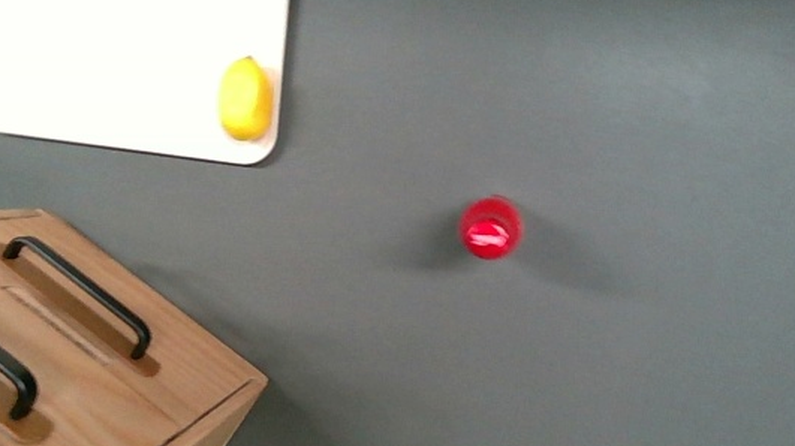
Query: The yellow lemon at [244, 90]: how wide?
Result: 0.052 m
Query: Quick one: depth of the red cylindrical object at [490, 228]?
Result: 0.419 m
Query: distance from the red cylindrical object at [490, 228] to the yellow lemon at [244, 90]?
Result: 0.300 m
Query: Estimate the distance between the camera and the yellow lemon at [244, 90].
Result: 0.567 m
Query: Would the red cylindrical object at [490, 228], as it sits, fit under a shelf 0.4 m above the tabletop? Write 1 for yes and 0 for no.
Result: 1
